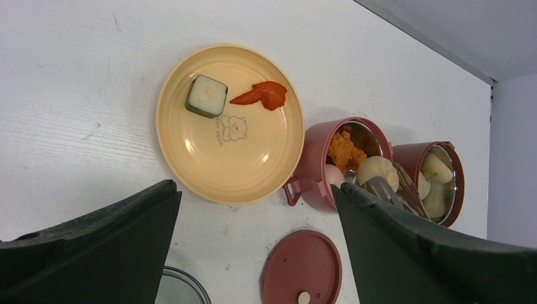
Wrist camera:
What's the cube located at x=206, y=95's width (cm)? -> 4.4 centimeters.
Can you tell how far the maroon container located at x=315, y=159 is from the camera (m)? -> 0.371 meters.
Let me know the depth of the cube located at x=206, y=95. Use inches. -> 12.5 inches.
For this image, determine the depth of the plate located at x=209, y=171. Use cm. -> 34.2 centimeters.
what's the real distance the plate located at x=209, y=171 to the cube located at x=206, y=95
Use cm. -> 9.3 centimeters.
